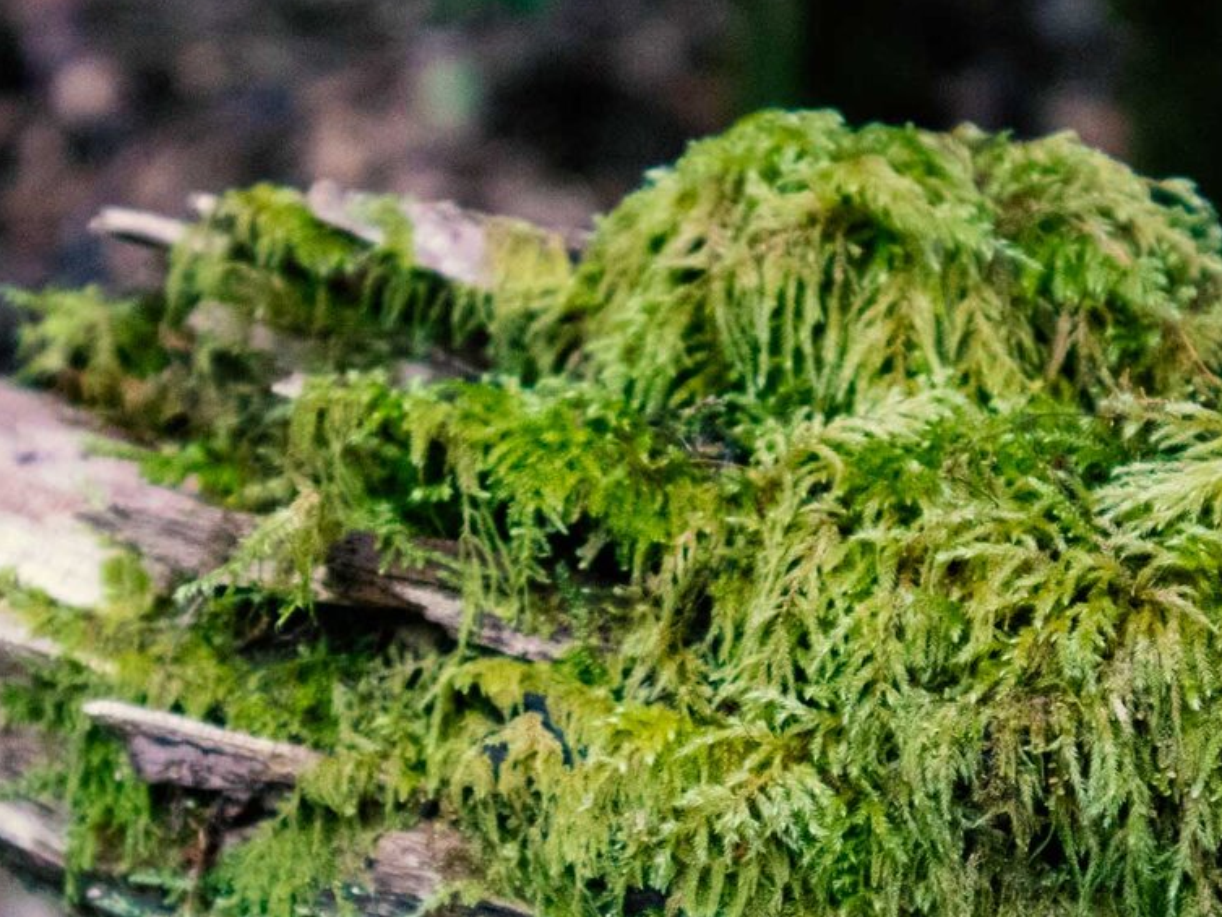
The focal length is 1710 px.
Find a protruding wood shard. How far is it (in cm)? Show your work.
Location: (200, 752)
Opposite edges: (83, 711), (299, 778)
Apparent span = sqrt((299 - 83)^2 + (778 - 711)^2) = 226 px
Real span ≈ 3.2 cm
Distance = focal length * real span / apparent span = 1710 * 3.2 / 226 = 24.2 cm
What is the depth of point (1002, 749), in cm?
21.1
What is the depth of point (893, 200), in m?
0.25
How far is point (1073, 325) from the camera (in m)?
0.25
